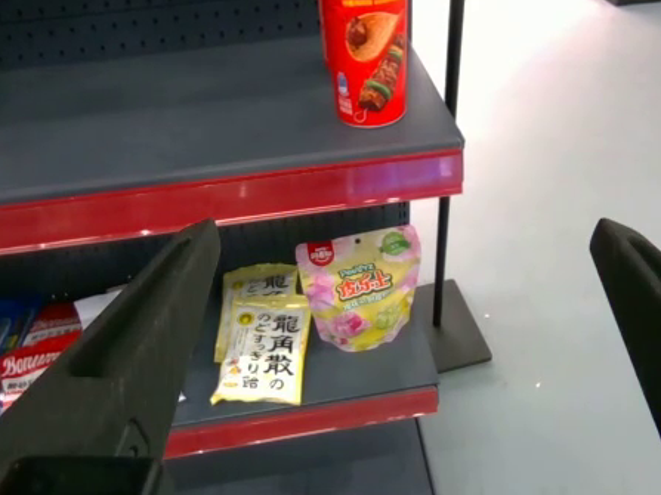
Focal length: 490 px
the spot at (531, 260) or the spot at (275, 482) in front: The spot at (275, 482)
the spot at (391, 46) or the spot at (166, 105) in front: The spot at (391, 46)
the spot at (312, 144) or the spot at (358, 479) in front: The spot at (312, 144)
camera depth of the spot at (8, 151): 47.9cm
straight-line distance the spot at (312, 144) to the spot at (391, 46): 10.6cm
